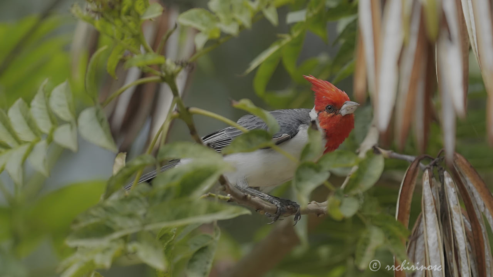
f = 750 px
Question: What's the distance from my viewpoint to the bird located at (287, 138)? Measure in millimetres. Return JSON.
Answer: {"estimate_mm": 531}

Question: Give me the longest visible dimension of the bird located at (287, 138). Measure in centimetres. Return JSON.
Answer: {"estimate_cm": 17.5}

